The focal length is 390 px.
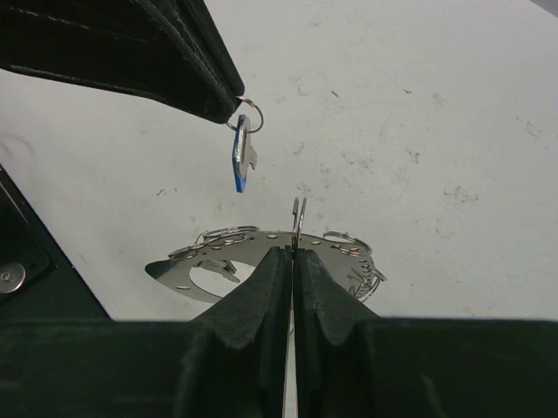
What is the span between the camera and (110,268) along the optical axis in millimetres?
382

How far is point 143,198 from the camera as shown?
1.356 ft

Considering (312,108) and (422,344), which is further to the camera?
(312,108)

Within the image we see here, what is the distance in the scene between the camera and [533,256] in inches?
15.15

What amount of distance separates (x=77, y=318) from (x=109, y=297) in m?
0.031

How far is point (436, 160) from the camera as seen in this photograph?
43.4 centimetres

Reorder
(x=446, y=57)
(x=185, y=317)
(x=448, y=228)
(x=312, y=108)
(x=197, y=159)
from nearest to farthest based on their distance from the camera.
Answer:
(x=185, y=317) < (x=448, y=228) < (x=197, y=159) < (x=312, y=108) < (x=446, y=57)

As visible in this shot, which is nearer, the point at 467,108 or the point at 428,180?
the point at 428,180

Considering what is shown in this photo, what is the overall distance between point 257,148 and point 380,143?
14.2 cm

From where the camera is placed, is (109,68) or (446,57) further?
(446,57)

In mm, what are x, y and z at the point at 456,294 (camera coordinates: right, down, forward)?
(175, 84, 369)

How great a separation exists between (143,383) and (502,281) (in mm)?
419

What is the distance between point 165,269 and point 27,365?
0.481 ft

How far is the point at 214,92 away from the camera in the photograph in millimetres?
131

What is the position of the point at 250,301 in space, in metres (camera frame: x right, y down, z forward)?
(-0.006, 0.022, 0.091)

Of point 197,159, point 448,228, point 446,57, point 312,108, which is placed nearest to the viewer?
point 448,228

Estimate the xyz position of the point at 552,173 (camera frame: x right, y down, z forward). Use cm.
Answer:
(31.6, -4.1, 42.7)

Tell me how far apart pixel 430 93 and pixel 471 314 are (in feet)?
0.894

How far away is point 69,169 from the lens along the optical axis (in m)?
0.428

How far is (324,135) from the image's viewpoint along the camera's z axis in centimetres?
44.8

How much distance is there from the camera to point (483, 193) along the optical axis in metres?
0.416

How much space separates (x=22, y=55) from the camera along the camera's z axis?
0.388 feet

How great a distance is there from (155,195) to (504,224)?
0.373m
